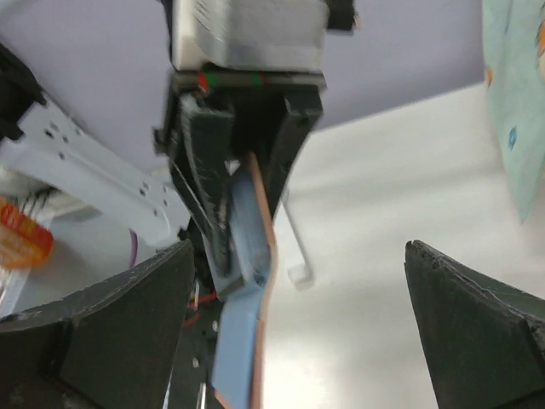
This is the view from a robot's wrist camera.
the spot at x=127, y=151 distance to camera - 79.6 cm
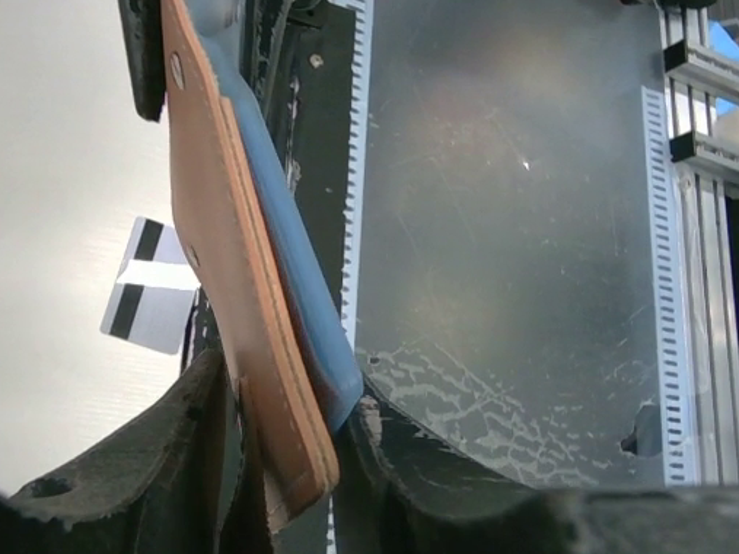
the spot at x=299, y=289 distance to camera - 8.7 cm
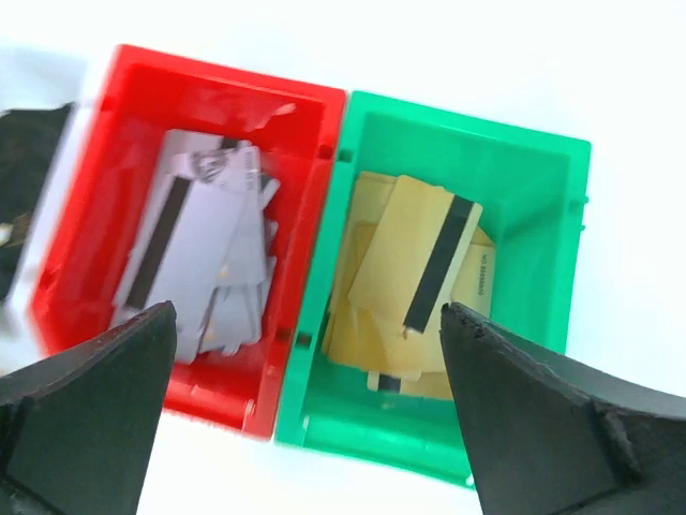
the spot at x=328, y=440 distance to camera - 23.5 cm
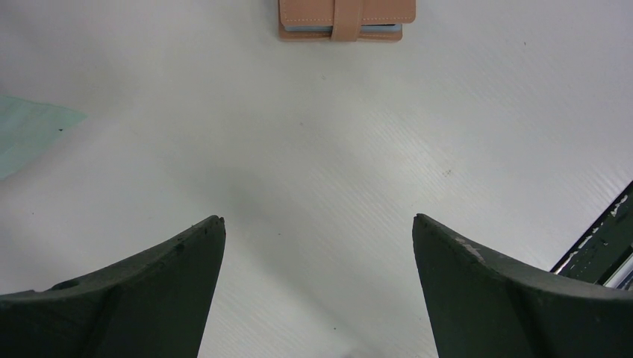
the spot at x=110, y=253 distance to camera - 26.7 cm
